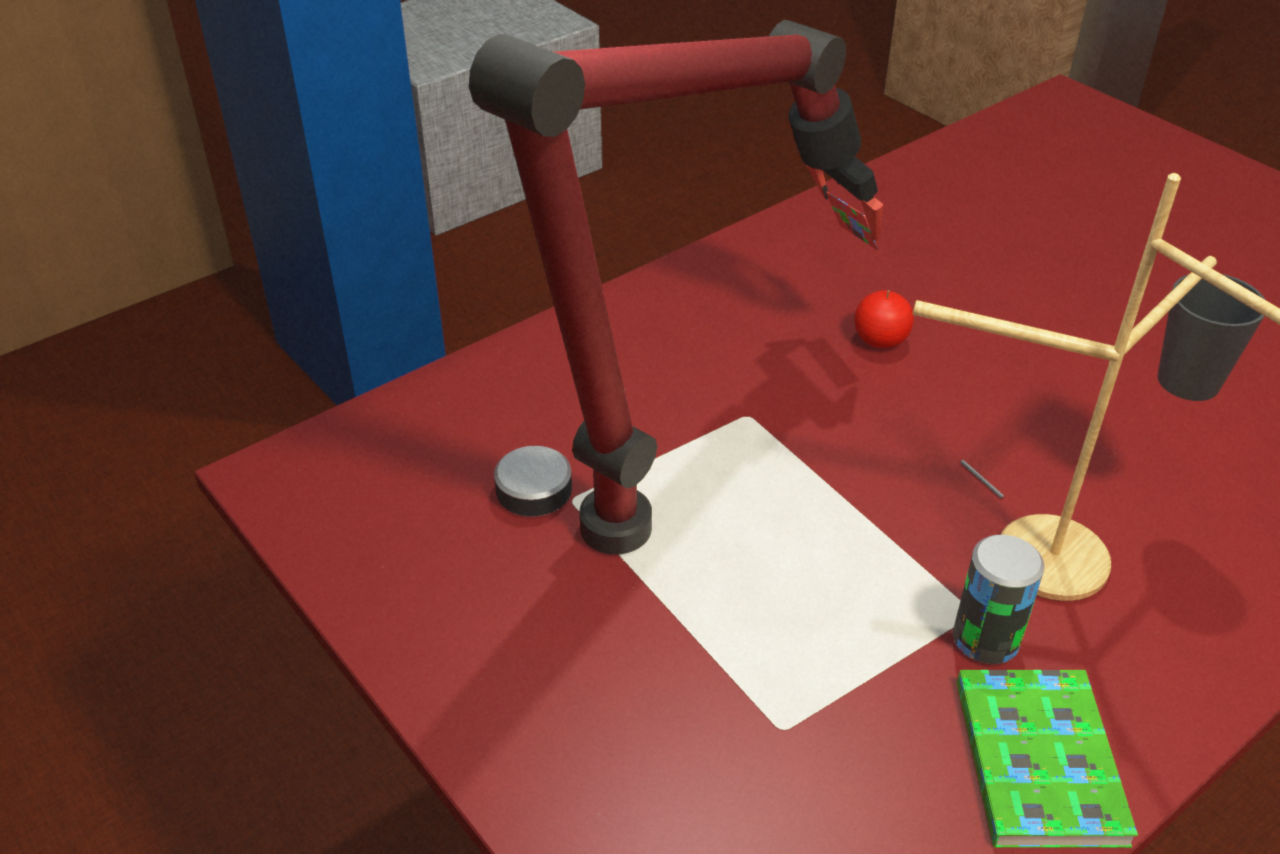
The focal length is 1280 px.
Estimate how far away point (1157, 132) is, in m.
2.045
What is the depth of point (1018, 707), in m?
1.198
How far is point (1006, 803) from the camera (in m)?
1.122
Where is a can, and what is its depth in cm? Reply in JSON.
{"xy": [997, 598], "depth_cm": 119.2}
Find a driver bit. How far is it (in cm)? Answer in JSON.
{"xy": [982, 479], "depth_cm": 144.8}
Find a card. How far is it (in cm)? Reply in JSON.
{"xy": [851, 220], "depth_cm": 152.7}
